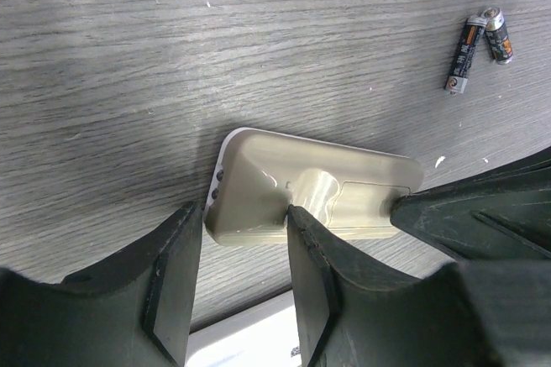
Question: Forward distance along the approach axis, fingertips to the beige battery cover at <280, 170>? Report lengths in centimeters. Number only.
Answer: 1.0

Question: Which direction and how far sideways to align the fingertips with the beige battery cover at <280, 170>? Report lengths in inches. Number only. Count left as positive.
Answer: -0.6

